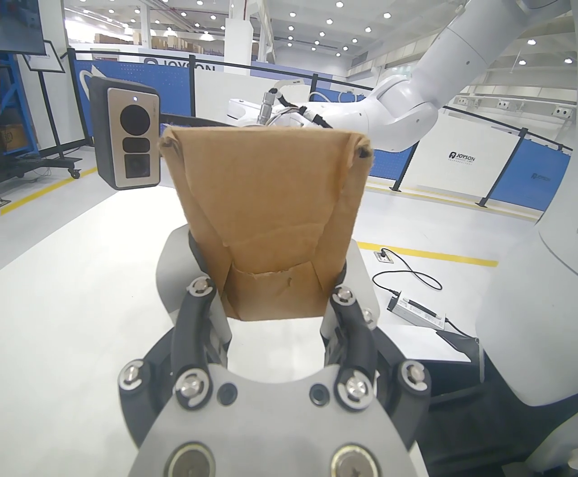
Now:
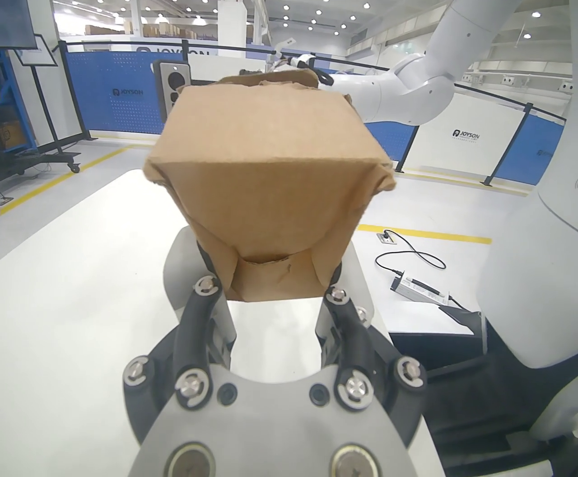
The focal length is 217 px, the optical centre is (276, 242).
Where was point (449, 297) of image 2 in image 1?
[445, 319]
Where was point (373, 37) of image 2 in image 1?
[373, 60]
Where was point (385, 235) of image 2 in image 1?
[382, 253]
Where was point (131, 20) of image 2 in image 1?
[140, 31]
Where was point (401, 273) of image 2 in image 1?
[397, 294]
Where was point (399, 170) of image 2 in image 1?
[396, 189]
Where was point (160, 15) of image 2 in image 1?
[168, 28]
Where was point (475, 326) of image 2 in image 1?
[472, 353]
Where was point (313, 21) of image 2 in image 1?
[316, 42]
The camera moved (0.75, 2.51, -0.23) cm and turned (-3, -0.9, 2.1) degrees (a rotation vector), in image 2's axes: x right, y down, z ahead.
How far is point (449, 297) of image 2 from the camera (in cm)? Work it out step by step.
Match in image 1: (445, 319)
Lens distortion: too large to triangulate
Estimated depth: about 115.7 cm
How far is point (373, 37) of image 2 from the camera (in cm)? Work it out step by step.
Match in image 1: (373, 60)
Lens distortion: too large to triangulate
Estimated depth: about 461.4 cm
